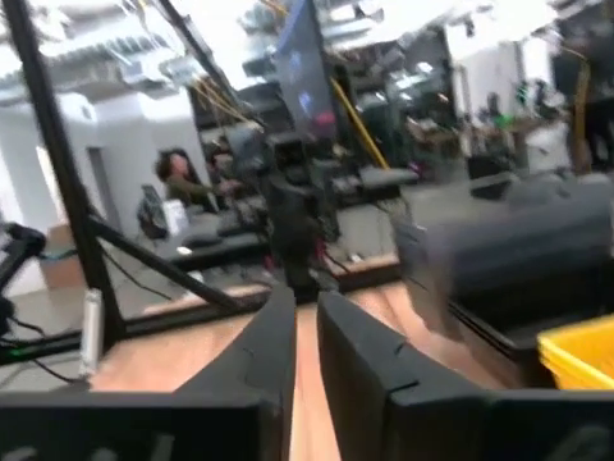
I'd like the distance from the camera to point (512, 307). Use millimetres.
511 millimetres
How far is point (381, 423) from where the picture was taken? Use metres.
0.067 metres
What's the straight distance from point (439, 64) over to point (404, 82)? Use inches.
17.6 inches
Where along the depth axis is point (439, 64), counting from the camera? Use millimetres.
4973 millimetres
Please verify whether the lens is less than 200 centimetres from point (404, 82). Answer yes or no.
no
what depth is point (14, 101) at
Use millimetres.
4057 millimetres
